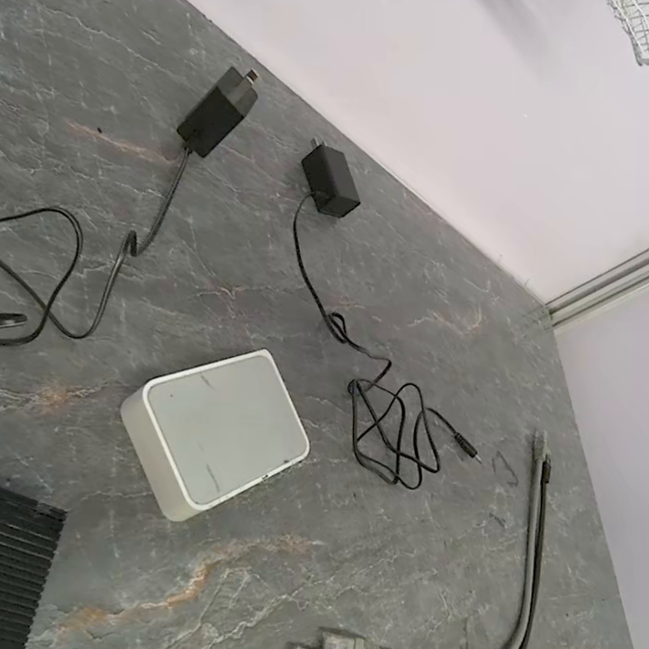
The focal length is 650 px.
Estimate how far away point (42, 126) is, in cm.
36.9
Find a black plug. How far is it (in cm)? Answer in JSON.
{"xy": [229, 101], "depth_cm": 43.5}
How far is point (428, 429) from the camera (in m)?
0.565
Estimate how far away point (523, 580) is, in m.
0.605
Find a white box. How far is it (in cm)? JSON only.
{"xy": [210, 420], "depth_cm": 35.5}
